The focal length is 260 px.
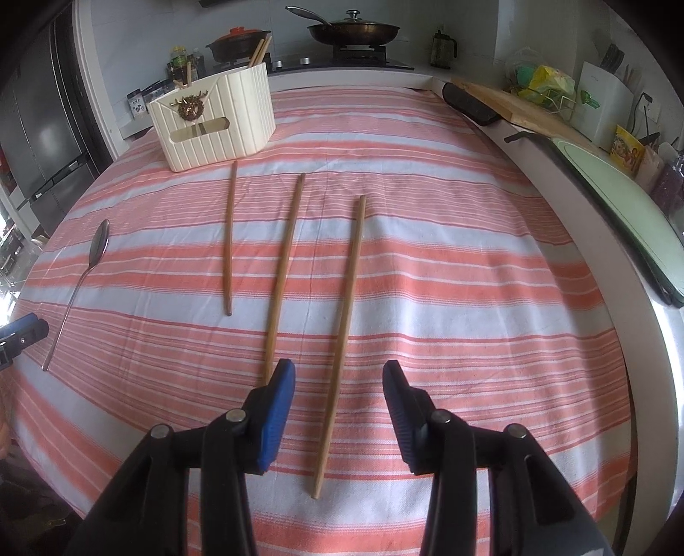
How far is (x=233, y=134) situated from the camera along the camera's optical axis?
277mm

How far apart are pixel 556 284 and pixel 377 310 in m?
0.17

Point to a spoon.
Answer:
[81, 278]

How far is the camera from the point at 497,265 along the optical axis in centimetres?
18.3

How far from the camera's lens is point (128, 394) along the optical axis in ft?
0.44

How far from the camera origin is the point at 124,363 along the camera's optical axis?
14.7 cm

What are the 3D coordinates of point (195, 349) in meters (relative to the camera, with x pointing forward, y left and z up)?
(0.156, 0.095, -0.036)

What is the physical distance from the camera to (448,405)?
130mm

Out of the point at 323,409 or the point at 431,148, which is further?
the point at 431,148

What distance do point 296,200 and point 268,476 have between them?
0.22 meters

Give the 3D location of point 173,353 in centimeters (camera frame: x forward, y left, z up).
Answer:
(15.3, 11.3, -4.0)

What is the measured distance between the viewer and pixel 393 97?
46.4 cm

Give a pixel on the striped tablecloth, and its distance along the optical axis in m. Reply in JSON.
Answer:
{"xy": [449, 274], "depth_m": 0.181}

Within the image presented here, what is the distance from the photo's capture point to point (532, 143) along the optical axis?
21.8 centimetres

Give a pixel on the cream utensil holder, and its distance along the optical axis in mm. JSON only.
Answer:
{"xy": [214, 124], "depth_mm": 260}

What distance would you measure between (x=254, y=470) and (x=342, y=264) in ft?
0.49

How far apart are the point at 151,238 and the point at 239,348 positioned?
0.599 ft

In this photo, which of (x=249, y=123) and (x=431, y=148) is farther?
(x=431, y=148)

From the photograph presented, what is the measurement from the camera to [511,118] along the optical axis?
0.25 meters

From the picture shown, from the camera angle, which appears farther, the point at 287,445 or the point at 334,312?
the point at 334,312
